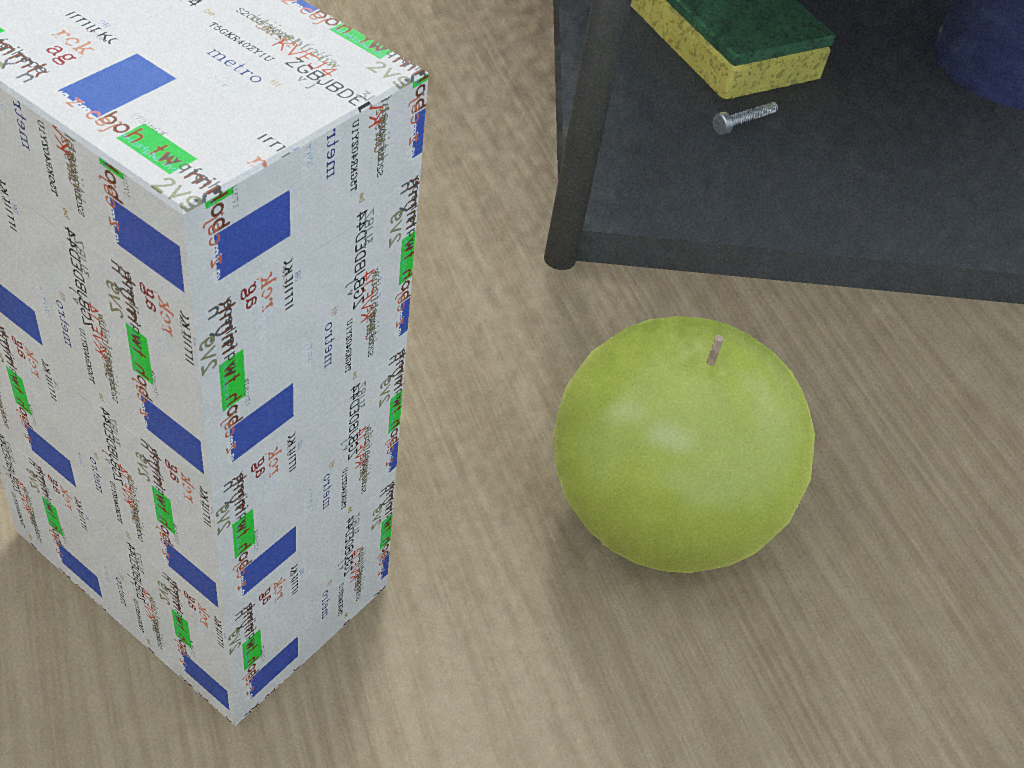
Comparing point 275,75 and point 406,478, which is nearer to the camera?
point 275,75

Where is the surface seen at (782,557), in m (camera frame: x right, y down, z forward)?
(0.089, 0.057, 0.400)

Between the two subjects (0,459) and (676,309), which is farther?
(676,309)

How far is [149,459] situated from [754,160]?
0.330 m

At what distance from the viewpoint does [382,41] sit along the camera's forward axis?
0.575m

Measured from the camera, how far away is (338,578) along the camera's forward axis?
1.113 feet

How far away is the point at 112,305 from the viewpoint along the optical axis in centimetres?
23.9

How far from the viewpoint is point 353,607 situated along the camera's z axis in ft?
1.182

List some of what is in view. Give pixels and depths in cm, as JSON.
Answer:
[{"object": "bolt", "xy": [729, 121], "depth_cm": 52.2}]

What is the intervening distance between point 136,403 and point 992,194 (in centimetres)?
40.1

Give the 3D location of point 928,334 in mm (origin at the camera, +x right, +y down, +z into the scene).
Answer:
(165, -20, 482)

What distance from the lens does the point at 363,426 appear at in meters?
0.300

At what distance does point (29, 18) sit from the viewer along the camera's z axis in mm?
233

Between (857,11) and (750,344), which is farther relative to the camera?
(857,11)

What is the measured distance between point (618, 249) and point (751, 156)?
0.278 feet

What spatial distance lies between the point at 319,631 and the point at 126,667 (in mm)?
55

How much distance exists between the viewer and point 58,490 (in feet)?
1.059

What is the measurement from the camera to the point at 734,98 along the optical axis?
0.549 meters
